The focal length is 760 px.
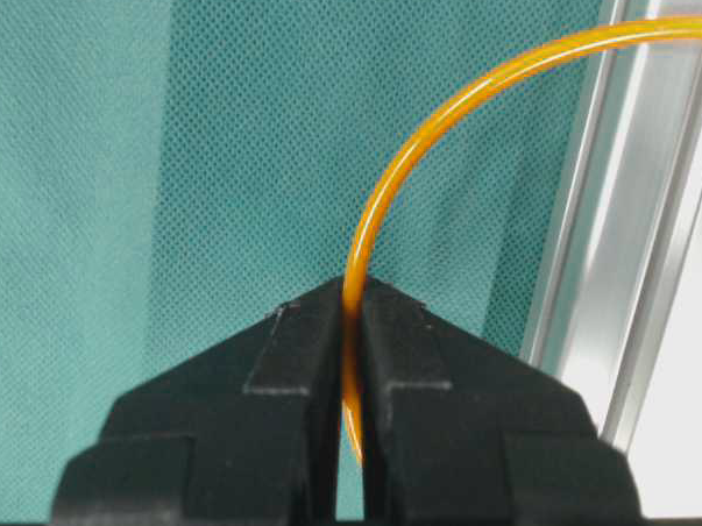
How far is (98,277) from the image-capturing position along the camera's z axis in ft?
0.60

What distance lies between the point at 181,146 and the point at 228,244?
0.03m

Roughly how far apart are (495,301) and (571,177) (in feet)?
0.12

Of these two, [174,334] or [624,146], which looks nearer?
[624,146]

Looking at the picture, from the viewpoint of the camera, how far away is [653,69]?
0.463 feet

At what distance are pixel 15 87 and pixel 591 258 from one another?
0.13m

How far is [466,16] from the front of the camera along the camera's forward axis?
166 mm

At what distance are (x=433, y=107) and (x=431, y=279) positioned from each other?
0.133 feet

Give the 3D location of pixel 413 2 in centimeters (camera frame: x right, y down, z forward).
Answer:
(1.4, -5.7, 16.6)

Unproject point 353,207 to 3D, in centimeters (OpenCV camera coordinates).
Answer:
(0.1, -1.3, 17.8)

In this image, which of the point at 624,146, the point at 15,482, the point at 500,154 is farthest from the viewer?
the point at 15,482

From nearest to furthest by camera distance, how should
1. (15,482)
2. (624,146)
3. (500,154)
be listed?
1. (624,146)
2. (500,154)
3. (15,482)

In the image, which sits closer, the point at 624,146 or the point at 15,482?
the point at 624,146

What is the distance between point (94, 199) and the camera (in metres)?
0.18

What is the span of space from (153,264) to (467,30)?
9.1 cm

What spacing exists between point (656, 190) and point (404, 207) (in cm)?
5.6

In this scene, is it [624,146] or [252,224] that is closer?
[624,146]

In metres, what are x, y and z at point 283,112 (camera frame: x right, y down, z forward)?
(-0.015, -0.034, 0.172)

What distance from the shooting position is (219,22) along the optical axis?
0.549 feet

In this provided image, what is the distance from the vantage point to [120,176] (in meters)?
0.18

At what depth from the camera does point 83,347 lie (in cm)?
18.8

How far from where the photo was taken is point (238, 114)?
17.3 cm

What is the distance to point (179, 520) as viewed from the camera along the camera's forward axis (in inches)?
2.55
